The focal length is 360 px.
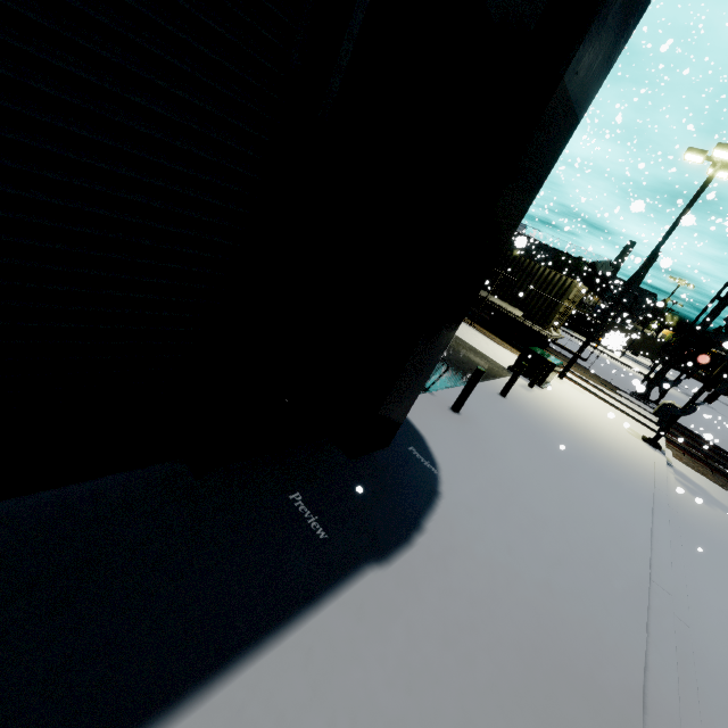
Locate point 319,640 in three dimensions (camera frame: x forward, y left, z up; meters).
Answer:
(3.03, 0.37, -2.30)

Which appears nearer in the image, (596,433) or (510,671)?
(510,671)

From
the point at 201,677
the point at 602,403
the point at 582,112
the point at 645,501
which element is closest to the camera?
the point at 201,677

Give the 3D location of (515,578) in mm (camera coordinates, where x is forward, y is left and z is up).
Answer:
(4617, -1926, -2720)

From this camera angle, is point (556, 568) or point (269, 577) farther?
point (556, 568)

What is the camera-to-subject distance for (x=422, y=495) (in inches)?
206

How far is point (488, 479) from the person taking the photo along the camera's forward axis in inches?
253

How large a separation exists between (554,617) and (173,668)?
413 centimetres

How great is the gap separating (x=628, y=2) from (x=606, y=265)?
2359 inches

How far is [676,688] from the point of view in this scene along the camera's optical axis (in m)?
4.16

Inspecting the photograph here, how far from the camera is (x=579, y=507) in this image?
6.97 m

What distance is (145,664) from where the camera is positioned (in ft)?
8.03

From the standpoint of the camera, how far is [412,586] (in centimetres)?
386

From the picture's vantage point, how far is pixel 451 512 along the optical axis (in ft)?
17.0

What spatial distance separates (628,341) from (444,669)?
57160 millimetres

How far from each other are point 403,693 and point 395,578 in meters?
0.99

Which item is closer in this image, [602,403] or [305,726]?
[305,726]

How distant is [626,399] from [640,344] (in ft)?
117

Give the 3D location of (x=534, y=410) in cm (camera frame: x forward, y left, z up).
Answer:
(1108, -518, -140)

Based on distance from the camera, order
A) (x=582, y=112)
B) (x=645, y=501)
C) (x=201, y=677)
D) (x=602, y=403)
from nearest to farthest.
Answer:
(x=201, y=677) → (x=582, y=112) → (x=645, y=501) → (x=602, y=403)

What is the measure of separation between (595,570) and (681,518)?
628cm

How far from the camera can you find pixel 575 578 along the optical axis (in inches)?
201

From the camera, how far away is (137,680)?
7.76ft
